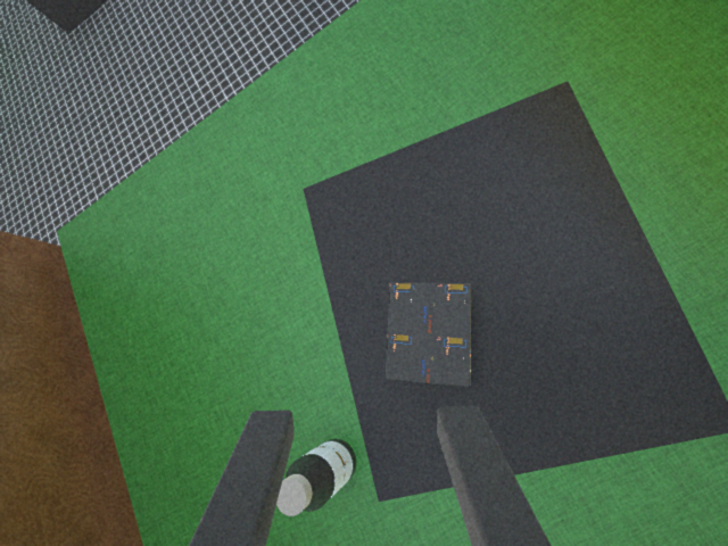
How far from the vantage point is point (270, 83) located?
583mm

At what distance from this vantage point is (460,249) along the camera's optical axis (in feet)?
1.477

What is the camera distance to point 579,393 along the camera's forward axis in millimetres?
387

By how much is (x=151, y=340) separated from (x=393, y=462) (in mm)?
383

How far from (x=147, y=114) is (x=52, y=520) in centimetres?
155.3

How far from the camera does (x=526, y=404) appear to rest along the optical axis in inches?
15.72

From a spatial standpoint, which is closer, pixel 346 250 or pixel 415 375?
pixel 415 375

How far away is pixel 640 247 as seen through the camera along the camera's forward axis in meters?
0.397

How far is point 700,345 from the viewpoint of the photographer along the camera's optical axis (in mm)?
367

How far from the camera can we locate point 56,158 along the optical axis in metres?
1.678

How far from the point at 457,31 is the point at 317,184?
278mm

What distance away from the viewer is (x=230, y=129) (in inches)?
23.15

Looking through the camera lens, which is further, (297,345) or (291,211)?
(291,211)

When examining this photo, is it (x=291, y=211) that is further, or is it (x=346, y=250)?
(x=291, y=211)

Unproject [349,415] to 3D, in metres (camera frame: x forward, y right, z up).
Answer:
(0.450, -0.017, -0.170)

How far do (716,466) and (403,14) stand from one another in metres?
0.636

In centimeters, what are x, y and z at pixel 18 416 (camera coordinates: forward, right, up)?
(49.2, -44.8, -18.7)
